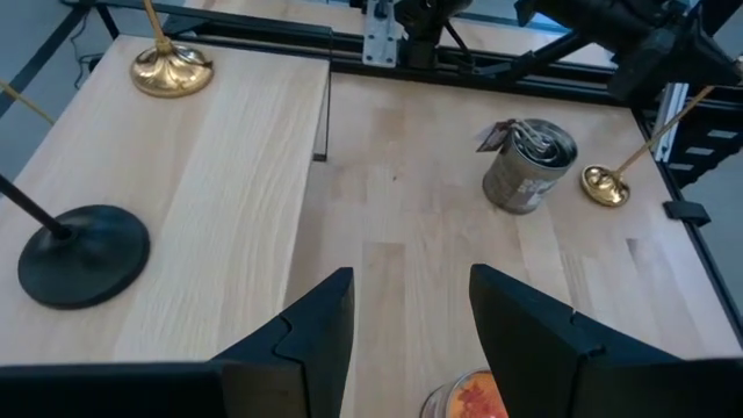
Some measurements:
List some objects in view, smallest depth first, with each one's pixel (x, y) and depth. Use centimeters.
- black round stand: [103, 249], 22.4 cm
- wooden board: [216, 177], 27.5 cm
- brass candlestick: [167, 69], 31.1 cm
- open metal can: [534, 153], 40.8 cm
- wooden board: [397, 200], 46.0 cm
- brass candlestick: [606, 187], 50.1 cm

